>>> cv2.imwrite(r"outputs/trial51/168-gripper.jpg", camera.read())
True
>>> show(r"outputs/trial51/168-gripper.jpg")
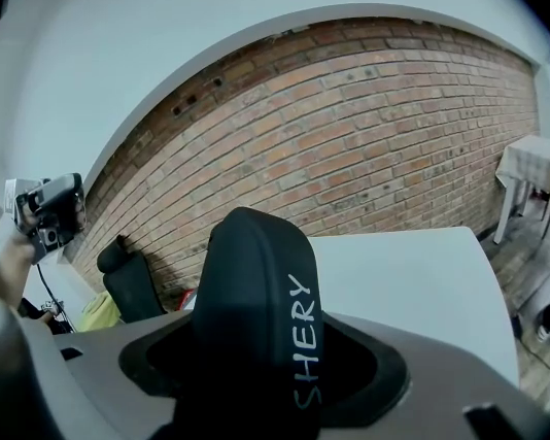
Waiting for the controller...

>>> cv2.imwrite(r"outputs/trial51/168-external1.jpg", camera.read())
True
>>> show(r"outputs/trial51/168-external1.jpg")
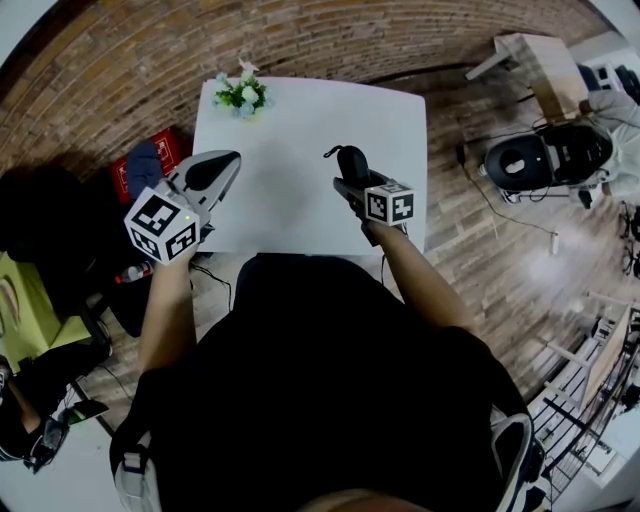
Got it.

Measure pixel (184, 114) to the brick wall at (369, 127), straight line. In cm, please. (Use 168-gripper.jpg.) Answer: It comes to 71.4 cm.
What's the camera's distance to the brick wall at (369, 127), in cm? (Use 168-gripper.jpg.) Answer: Close to 53.1 cm.
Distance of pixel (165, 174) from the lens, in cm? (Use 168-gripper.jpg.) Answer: It's about 60.4 cm away.
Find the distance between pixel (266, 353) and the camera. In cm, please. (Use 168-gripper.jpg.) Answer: 6.0 cm.
